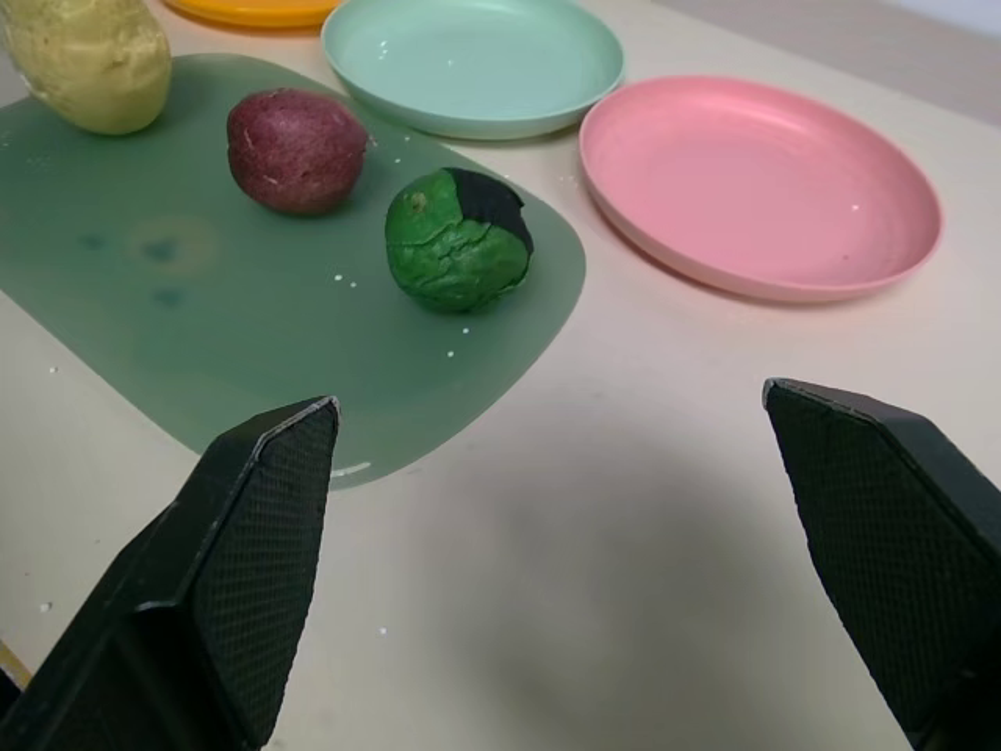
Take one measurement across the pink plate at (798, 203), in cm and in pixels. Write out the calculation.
True size ~ 18.9 cm
Edge pixels: (581, 138), (934, 244)
Apparent size = sqrt((934 - 581)**2 + (244 - 138)**2) = 369 px
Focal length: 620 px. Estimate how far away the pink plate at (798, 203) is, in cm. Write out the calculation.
Depth = focal length * true size / apparent size = 620 * 18.9 / 369 = 31.8 cm
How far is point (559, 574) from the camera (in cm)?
20.4
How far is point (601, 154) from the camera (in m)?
0.352
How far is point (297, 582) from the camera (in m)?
0.080
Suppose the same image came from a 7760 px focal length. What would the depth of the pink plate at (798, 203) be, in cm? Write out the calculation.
Depth = focal length * true size / apparent size = 7760 * 18.9 / 369 = 397.5 cm
